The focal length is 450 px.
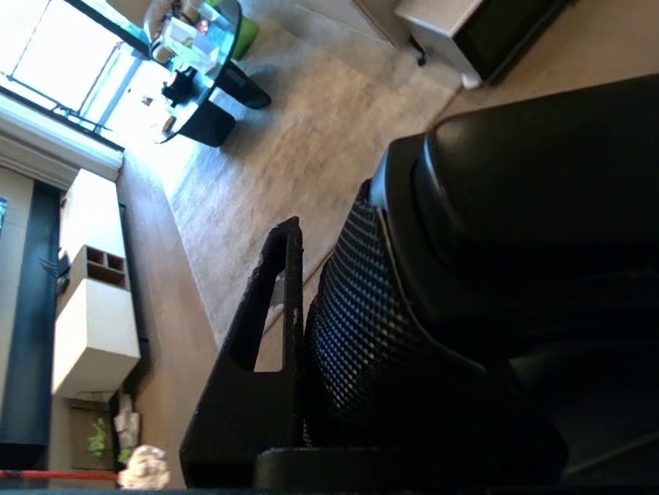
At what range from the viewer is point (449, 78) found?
1.728 m

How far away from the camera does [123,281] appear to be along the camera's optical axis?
2.817 metres

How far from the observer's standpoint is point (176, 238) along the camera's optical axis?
9.645 ft

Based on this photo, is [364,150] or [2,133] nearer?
[364,150]

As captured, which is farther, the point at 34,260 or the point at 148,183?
the point at 148,183

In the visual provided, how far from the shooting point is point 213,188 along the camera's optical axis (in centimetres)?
281.2

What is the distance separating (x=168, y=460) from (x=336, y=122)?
1.850 m

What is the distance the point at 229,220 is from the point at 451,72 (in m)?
1.416

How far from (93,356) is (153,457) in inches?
24.25

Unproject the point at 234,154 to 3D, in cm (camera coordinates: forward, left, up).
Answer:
(277.4, 60.6, 58.9)

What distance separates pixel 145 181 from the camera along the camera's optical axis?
3751mm

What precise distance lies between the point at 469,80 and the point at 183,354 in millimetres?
1923

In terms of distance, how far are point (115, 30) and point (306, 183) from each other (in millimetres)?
3033

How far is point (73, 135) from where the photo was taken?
4.165 meters

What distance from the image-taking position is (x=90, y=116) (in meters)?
4.498

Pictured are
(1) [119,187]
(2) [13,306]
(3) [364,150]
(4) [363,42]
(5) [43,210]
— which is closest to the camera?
(3) [364,150]

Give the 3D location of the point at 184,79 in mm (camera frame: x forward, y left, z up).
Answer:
(2432, 815, 939)

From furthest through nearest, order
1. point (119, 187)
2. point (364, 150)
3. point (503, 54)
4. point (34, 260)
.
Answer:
point (119, 187) → point (34, 260) → point (364, 150) → point (503, 54)

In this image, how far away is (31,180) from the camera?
3.923 meters

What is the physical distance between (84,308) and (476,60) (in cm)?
229.3

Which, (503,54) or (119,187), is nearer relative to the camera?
(503,54)

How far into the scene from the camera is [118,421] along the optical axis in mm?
2462

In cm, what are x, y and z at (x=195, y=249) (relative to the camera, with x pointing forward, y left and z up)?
(268.8, 82.8, -1.4)
